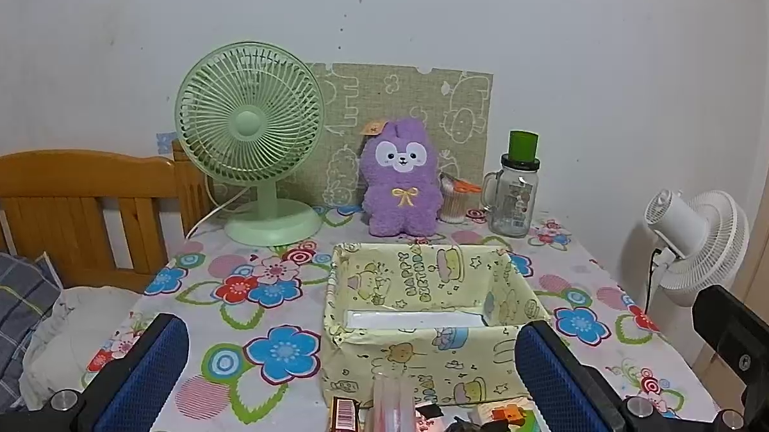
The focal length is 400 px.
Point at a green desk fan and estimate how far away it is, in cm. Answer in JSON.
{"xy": [250, 105], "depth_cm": 51.3}
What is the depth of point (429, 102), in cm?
73.6
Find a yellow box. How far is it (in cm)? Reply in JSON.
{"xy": [454, 365], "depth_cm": 30.3}
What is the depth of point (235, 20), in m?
0.68
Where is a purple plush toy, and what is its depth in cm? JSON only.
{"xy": [404, 198], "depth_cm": 65.8}
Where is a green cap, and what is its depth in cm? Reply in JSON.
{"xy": [521, 143], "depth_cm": 62.6}
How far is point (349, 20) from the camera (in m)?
0.68
